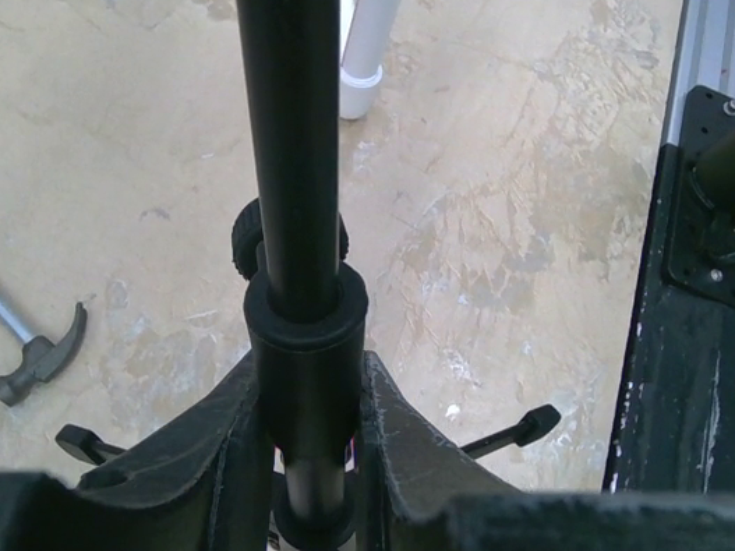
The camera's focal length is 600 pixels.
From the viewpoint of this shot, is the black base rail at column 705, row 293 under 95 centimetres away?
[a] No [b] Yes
[b]
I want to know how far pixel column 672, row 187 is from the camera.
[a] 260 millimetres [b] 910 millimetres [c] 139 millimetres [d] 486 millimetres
[d]
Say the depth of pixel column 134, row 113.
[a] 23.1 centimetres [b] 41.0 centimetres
[b]
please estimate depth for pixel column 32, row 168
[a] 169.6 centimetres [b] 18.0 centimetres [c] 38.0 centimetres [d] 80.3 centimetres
[c]
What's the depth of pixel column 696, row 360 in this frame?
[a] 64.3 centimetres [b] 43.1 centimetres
[b]
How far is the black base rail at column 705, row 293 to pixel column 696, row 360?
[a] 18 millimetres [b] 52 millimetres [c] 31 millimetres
[b]
